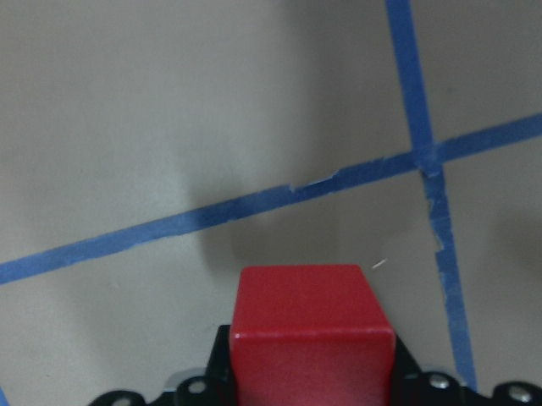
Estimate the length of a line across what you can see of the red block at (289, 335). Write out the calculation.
Real span ≈ 5.1 cm
Edges: (230, 335), (394, 335)
Span in the image = 394 − 230 = 164 px
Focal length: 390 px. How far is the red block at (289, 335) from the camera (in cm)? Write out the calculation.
Depth = focal length × real span ÷ span in the image = 390 × 5.1 ÷ 164 = 12.1 cm
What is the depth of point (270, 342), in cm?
12.2
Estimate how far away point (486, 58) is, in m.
0.166
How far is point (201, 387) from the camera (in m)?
0.110
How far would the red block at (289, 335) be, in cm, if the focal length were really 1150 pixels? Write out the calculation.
Depth = focal length × real span ÷ span in the image = 1150 × 5.1 ÷ 164 = 35.8 cm
